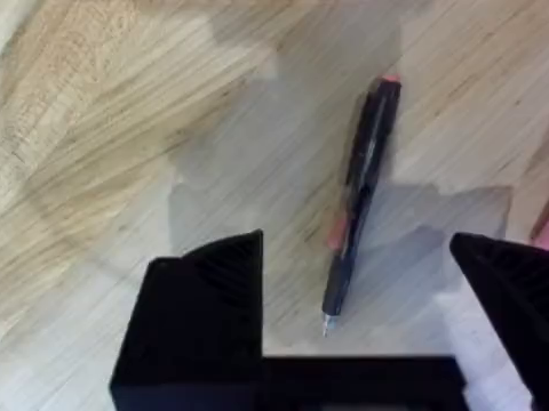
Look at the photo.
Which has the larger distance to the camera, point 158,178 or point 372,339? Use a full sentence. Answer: Checking point 158,178 against point 372,339, the farther from the camera turns out to be point 372,339.
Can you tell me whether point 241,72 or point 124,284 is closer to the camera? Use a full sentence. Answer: Between point 124,284 and point 241,72, the nearer to the camera turns out to be point 241,72.
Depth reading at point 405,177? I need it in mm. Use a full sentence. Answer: The camera sees point 405,177 at a depth of 220 millimeters.
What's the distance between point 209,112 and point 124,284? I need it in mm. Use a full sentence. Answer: distance from point 209,112 to point 124,284 is roughly 109 millimeters
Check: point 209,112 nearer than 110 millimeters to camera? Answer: No.
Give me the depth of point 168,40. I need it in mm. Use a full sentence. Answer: From where the picture was taken, point 168,40 is about 196 millimeters away.
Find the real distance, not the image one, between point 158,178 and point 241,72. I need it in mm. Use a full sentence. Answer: The estimated distance from point 241,72 to point 158,178 is 69 millimeters.
